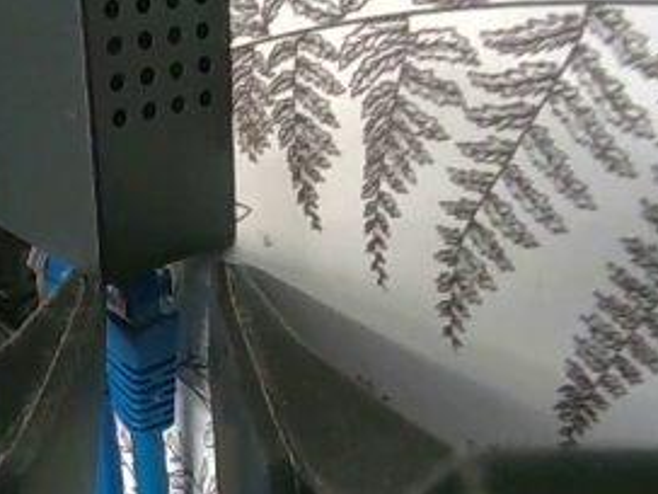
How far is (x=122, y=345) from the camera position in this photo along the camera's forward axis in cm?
15.5

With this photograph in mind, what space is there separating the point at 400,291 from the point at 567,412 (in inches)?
0.99

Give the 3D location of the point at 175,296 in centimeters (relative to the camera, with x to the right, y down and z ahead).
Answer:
(-2.6, 0.8, 16.0)

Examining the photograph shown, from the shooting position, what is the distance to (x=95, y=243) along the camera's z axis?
0.13m

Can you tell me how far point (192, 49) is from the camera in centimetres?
13.2

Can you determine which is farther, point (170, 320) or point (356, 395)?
point (170, 320)

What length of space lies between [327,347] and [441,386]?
20 millimetres

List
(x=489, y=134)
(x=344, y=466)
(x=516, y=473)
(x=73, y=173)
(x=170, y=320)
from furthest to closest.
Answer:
1. (x=170, y=320)
2. (x=73, y=173)
3. (x=489, y=134)
4. (x=344, y=466)
5. (x=516, y=473)

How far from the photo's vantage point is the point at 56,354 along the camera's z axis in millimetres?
101

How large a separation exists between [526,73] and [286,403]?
0.143 ft

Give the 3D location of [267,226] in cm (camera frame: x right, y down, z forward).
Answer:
(-0.9, -0.3, 14.3)

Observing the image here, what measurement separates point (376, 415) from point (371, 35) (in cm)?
5.0

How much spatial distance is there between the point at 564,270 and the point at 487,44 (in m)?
0.03

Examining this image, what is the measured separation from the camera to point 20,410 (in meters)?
0.09

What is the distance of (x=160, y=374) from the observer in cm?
16.1

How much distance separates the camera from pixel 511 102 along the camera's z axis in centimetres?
10.7

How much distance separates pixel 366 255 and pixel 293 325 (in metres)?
0.02

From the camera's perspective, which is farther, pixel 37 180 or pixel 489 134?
pixel 37 180

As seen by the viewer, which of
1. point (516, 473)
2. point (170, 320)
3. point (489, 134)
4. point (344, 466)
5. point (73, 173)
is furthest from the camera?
point (170, 320)

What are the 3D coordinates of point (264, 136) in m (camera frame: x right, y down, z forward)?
(-0.009, -0.016, 0.138)

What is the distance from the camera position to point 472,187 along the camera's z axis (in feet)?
0.38

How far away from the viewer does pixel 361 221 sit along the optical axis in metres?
0.13
